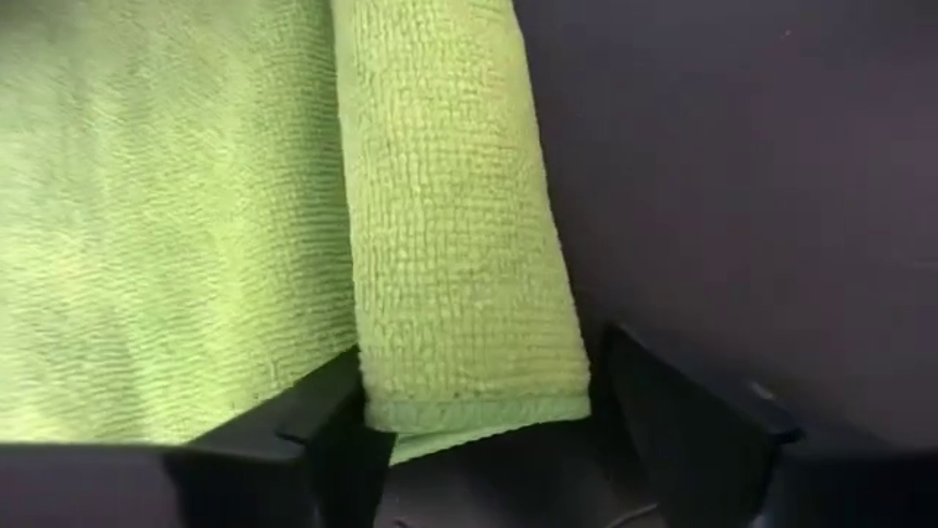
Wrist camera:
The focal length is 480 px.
(1) Is the green cloth at <239, 235> on the left or right of the gripper as seen in the photo?
Solution: Left
(2) How far should the end effector advance along its axis to be level with the green cloth at <239, 235>?
Solution: About 0.021 metres
(3) need the TCP aimed at the green cloth at <239, 235>, camera frame up or down?
Solution: Up
